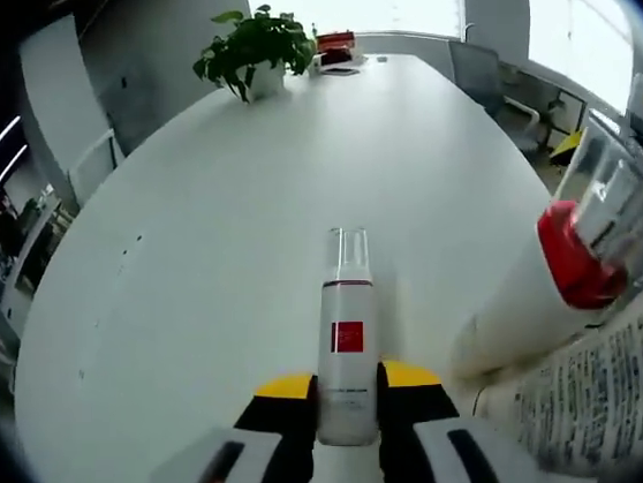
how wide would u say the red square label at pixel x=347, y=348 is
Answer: My estimate is 14 mm.
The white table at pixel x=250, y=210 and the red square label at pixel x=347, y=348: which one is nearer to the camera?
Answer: I'd say the red square label.
